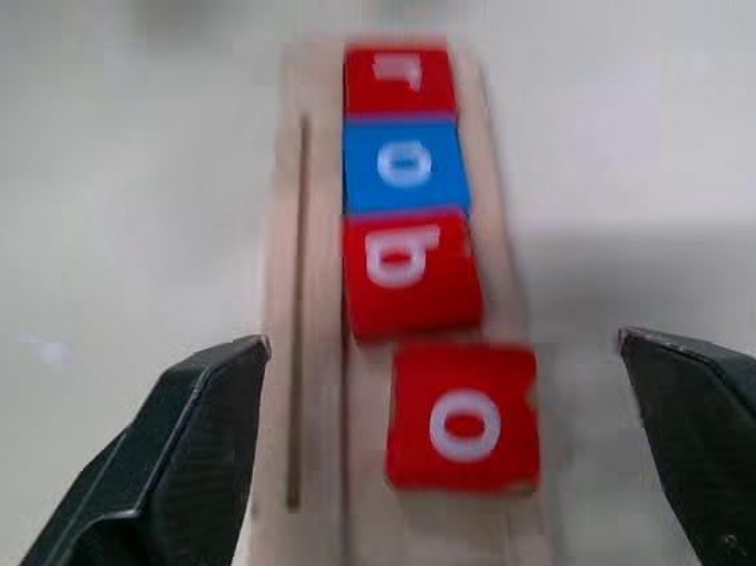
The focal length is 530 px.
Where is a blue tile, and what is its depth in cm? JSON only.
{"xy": [402, 166], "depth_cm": 13.8}
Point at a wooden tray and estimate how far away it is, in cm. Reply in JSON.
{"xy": [357, 561], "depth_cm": 10.2}
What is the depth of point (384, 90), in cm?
14.9
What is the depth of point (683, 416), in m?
0.08
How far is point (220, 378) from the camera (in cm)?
7.6
